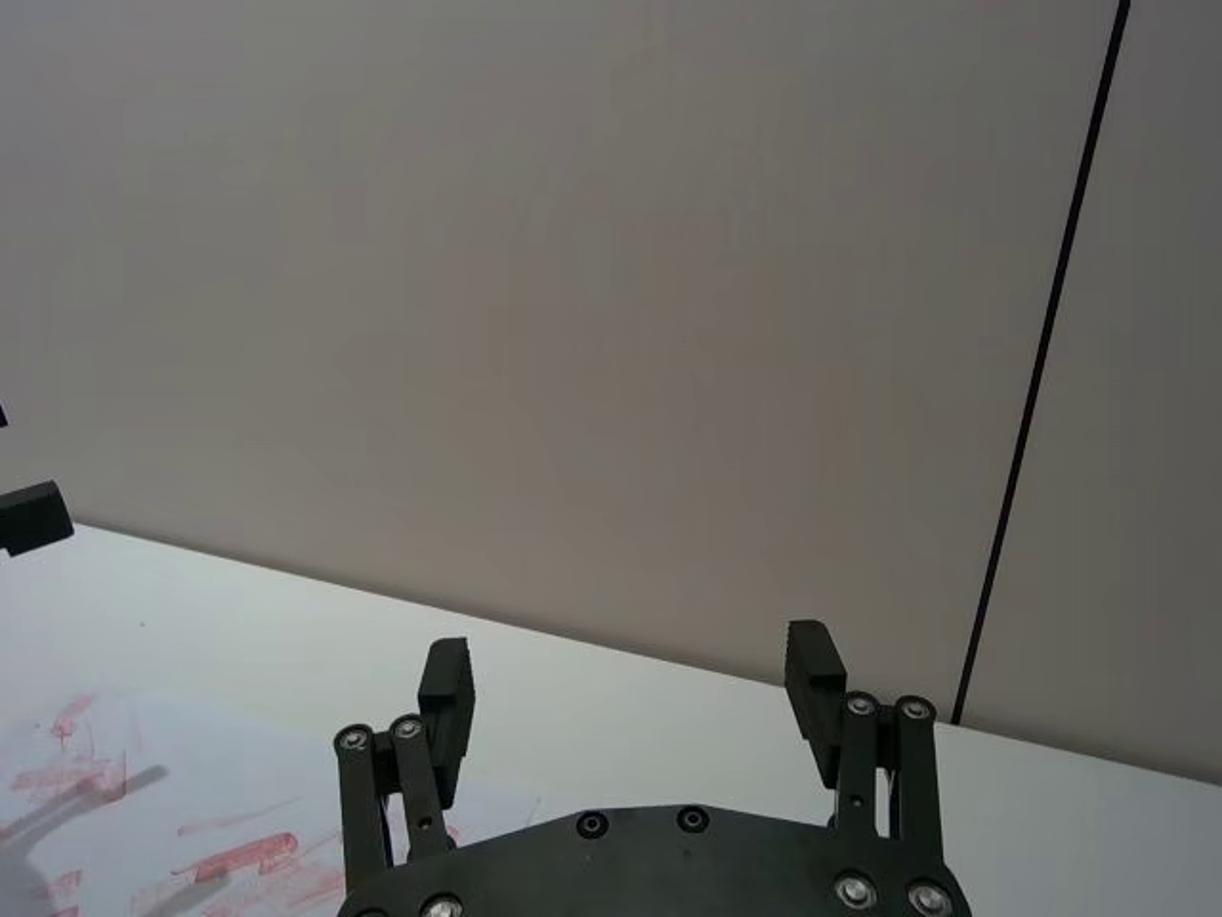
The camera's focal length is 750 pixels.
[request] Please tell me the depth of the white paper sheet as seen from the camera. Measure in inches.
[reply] 14.4 inches
